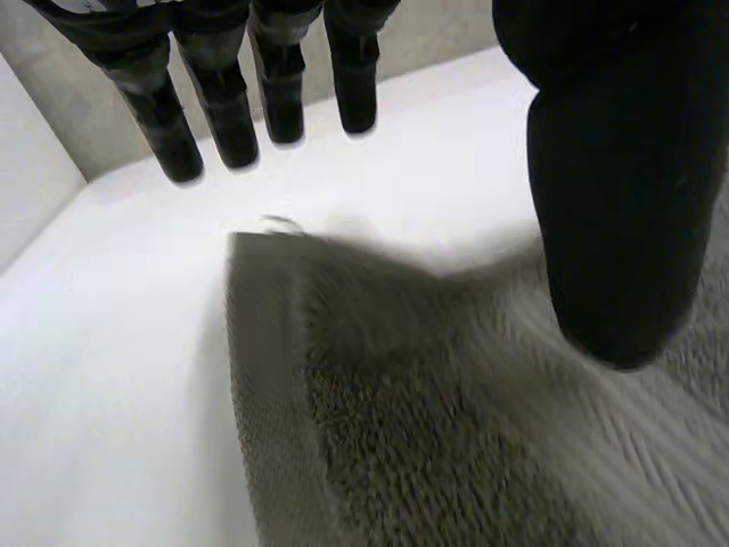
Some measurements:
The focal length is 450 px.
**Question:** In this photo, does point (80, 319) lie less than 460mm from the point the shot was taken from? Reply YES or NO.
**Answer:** YES

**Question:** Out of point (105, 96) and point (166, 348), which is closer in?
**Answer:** Point (166, 348)

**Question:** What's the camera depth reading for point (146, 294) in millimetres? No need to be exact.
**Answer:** Approx. 269mm

